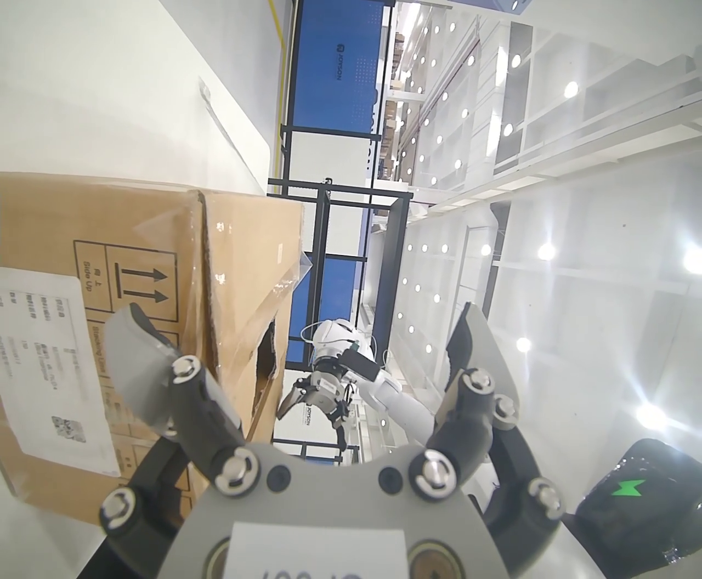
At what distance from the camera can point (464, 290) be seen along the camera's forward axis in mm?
6313

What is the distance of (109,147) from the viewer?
22.8cm

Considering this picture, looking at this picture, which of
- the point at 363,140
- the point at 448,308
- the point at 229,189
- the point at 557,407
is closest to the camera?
the point at 229,189

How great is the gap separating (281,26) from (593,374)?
600.0 cm

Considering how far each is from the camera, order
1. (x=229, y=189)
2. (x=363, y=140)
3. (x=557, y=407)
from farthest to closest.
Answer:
(x=557, y=407) → (x=363, y=140) → (x=229, y=189)

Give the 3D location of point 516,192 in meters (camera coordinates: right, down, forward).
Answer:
(3.686, -2.072, 5.196)

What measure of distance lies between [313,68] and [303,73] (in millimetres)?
115

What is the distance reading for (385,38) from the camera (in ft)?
8.662

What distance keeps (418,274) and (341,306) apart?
519.8 centimetres

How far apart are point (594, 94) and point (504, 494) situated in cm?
607.3

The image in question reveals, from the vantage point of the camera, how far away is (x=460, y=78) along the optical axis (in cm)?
588.7

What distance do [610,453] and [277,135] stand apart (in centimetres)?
602.1

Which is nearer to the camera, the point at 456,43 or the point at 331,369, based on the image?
the point at 331,369

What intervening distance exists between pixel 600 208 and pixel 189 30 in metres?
5.470

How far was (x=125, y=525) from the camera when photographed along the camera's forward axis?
6.0 cm

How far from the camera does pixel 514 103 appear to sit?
16.090 ft

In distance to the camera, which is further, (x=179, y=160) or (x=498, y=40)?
(x=498, y=40)

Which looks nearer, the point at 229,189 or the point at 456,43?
the point at 229,189

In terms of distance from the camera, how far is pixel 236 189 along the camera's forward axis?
0.540 meters

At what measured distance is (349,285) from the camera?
125.52 inches

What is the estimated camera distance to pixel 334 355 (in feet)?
1.778

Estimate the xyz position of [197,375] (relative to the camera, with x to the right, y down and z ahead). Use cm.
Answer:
(-4.2, 2.4, 7.8)

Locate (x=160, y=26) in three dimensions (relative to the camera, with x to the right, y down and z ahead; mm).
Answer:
(-192, -294, 258)
